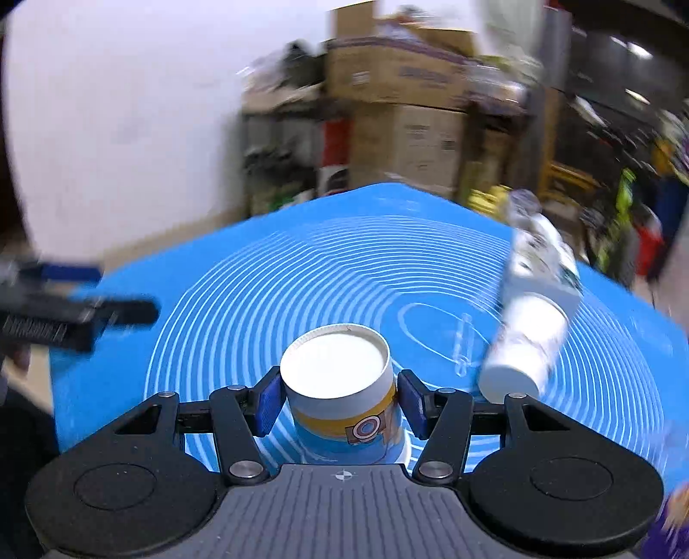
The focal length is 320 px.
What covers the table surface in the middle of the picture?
A blue mat with white curved lines
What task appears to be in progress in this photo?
A gripper is grasping an item at a table.
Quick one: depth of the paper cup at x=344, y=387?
11.8 cm
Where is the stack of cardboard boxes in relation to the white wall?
The stack of cardboard boxes is next to the white wall.
